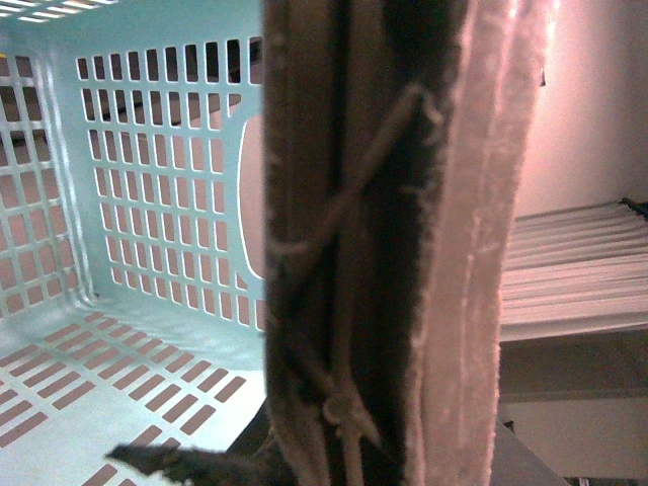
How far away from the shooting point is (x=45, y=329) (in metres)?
0.328

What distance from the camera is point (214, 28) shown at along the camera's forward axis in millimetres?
239

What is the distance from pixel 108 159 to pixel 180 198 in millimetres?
66

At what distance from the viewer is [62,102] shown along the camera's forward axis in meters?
0.305

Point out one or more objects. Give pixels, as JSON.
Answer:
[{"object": "brown-grey handle", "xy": [385, 253]}]

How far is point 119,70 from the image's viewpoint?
292 mm

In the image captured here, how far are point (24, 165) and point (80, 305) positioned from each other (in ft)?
0.409

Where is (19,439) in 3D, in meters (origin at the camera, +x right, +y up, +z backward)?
(-0.183, -0.115, -0.242)

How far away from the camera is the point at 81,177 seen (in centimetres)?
32.5

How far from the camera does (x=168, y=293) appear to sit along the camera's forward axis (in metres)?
0.340

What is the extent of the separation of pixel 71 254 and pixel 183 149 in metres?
0.150

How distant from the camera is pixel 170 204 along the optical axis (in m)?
0.310

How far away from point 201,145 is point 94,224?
13.1 cm

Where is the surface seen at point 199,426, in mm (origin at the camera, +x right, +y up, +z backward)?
(-77, -110, -249)

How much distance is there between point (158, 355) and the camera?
303 mm
